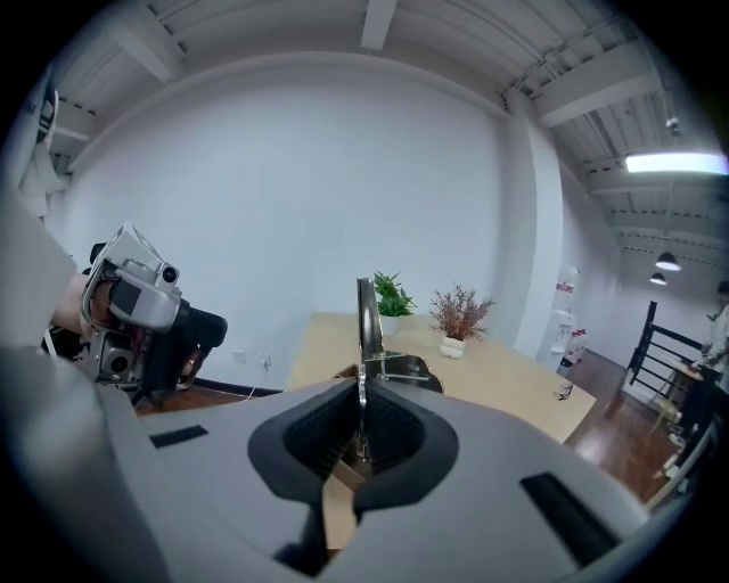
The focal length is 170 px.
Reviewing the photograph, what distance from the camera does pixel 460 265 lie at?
109.8cm

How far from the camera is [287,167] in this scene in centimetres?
82.6

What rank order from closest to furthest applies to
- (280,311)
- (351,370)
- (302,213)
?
(351,370) → (302,213) → (280,311)

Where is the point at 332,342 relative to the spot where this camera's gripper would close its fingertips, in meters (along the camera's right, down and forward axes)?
(-0.115, 0.147, 0.579)

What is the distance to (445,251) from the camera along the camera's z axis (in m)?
1.06

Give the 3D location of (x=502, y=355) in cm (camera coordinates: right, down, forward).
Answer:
(60.6, 26.7, 59.1)

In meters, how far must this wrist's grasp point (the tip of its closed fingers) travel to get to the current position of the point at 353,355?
0.52

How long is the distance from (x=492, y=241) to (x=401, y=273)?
80.6 cm

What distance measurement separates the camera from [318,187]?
2.883 ft

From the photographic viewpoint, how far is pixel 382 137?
0.85m

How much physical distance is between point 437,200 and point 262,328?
1.40m

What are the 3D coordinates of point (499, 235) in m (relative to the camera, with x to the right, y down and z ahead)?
(1.084, -0.462, 1.100)

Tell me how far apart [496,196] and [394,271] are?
1051 millimetres

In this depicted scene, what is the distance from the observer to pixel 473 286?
3.759 ft

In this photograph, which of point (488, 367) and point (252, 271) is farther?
point (252, 271)

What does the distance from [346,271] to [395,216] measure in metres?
0.45

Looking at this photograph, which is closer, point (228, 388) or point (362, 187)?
point (362, 187)

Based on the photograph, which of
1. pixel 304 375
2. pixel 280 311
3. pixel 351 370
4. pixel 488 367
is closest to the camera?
pixel 351 370

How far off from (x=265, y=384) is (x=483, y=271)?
1.83 m

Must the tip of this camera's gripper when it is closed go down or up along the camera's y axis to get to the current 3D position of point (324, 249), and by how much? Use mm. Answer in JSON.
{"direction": "up", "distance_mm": 306}

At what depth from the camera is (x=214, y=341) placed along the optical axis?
10.7 centimetres

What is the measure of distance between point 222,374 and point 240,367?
0.663 feet

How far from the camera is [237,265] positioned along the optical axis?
2.972 ft

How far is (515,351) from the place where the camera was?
620mm

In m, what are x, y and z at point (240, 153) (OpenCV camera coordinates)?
(-0.748, -0.872, 0.751)

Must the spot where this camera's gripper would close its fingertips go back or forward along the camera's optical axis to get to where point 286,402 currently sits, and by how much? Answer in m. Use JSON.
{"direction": "back", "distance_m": 0.041}
